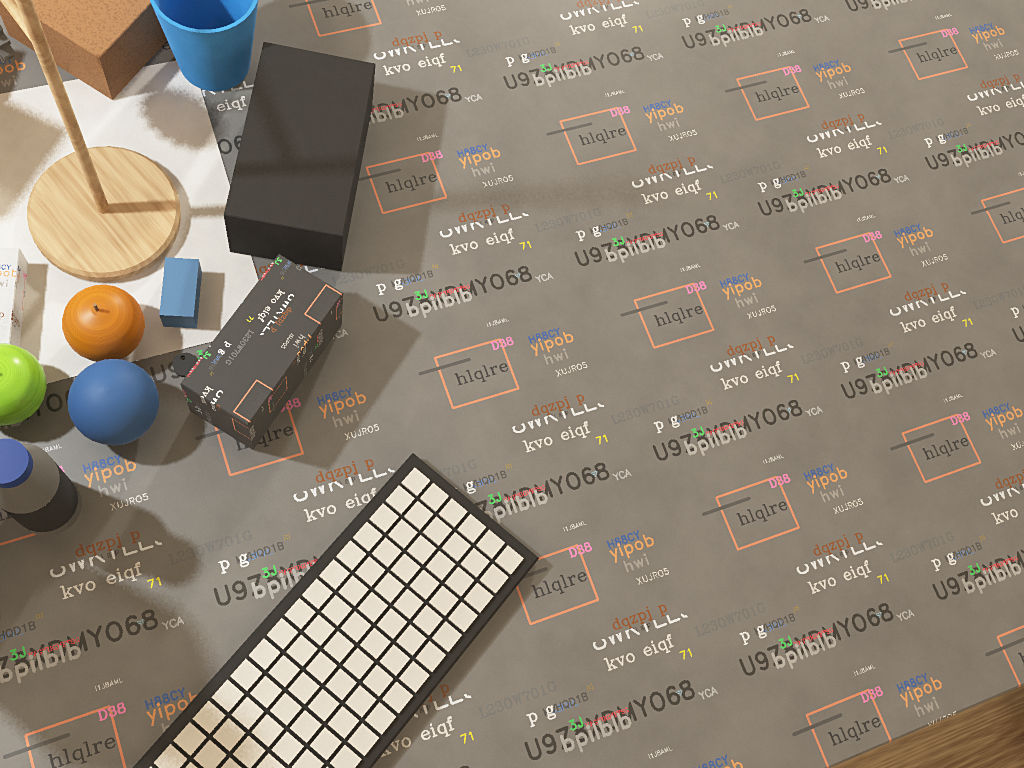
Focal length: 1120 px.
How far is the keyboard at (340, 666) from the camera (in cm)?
82.4
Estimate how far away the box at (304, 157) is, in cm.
88.1
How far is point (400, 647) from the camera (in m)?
0.840
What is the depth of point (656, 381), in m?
0.959
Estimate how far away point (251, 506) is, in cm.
87.0
